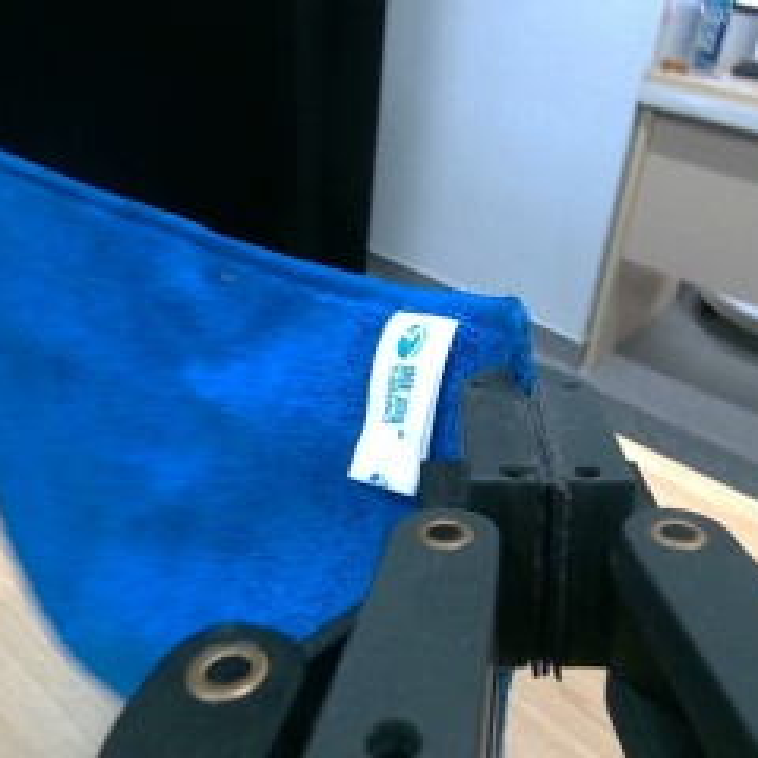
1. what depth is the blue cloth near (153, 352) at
7.0 in, roughly.
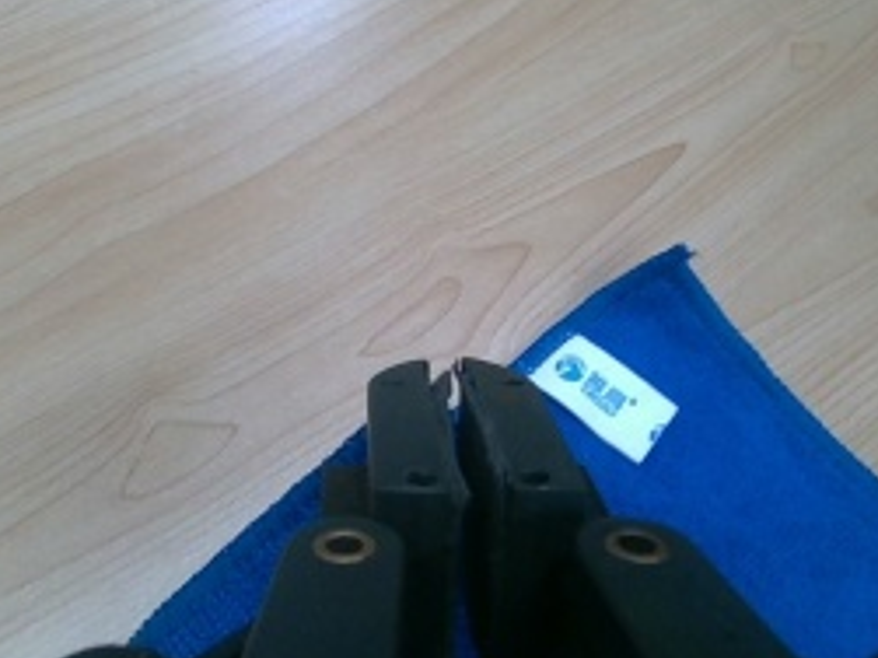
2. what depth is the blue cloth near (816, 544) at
7.5 in, roughly.
